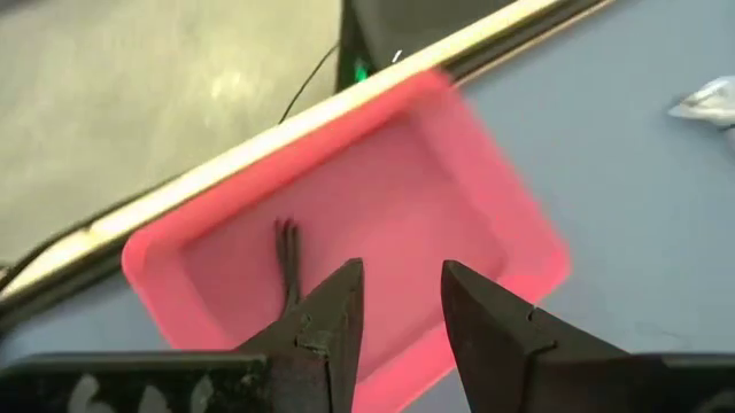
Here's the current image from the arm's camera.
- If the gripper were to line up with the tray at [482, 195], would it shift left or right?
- right
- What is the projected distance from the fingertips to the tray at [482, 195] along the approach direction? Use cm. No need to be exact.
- 21 cm
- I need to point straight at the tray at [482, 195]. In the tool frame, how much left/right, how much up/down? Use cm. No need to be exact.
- right 8 cm, then down 4 cm
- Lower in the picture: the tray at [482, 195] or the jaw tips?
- the jaw tips
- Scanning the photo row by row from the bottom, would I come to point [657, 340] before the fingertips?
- yes
